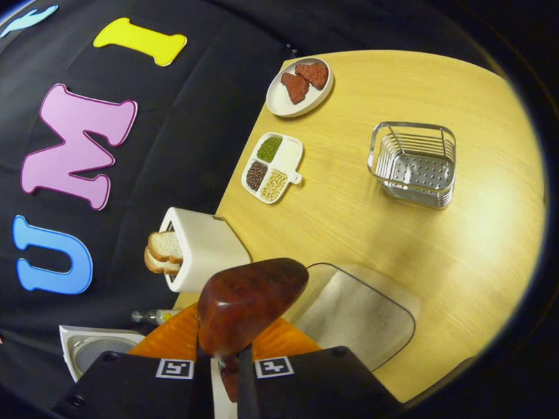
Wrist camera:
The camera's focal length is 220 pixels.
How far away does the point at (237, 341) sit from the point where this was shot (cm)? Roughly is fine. 8
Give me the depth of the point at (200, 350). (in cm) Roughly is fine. 8
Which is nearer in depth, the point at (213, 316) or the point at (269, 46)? point at (213, 316)
